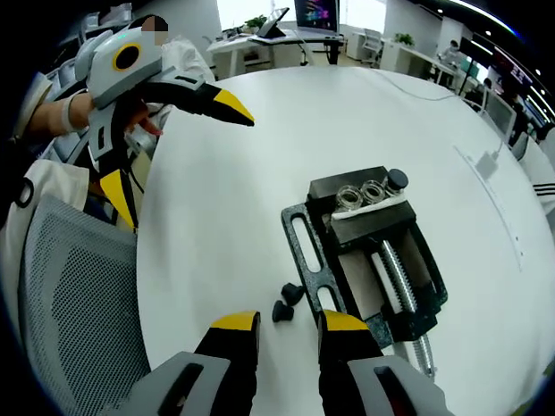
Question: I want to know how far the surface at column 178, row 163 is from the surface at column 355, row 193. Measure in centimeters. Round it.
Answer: Straight line: 25 centimeters.

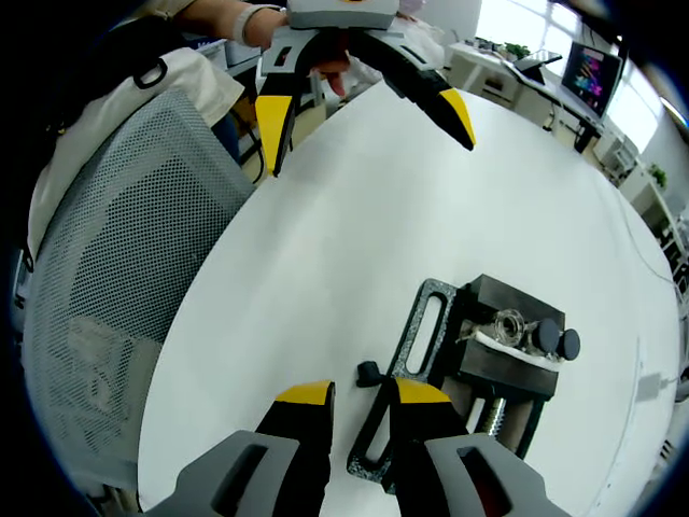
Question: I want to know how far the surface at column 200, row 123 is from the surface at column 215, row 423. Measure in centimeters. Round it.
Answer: Straight line: 26 centimeters.

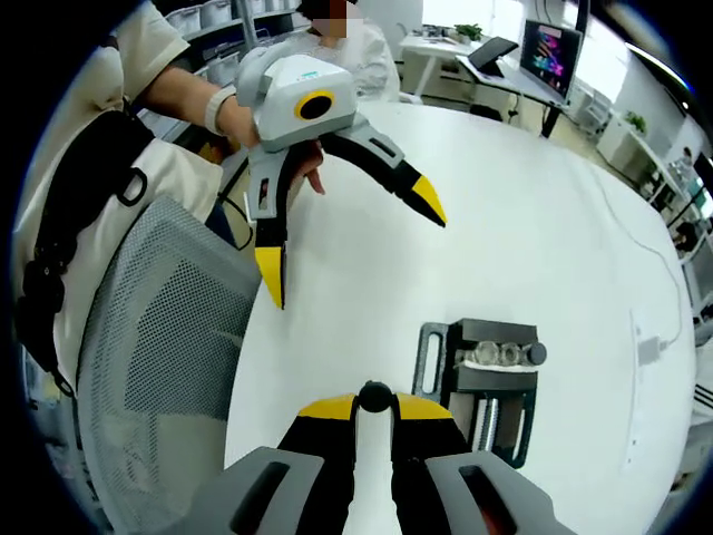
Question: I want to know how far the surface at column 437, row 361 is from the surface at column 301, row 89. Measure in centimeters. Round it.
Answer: Straight line: 25 centimeters.

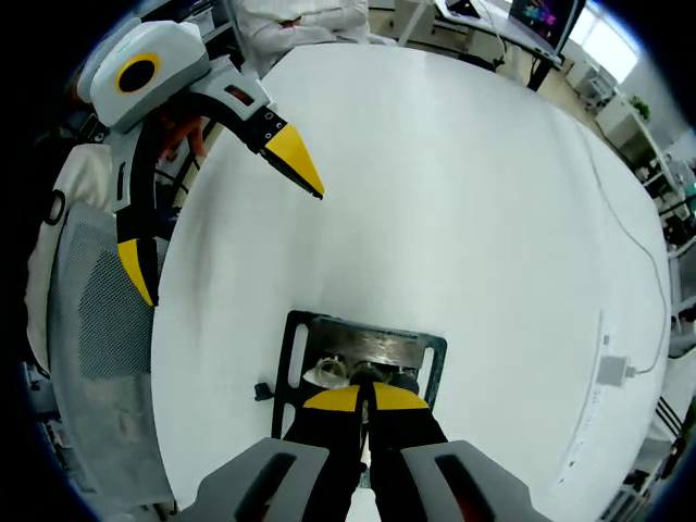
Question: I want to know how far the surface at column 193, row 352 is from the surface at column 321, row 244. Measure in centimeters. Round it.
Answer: Straight line: 18 centimeters.

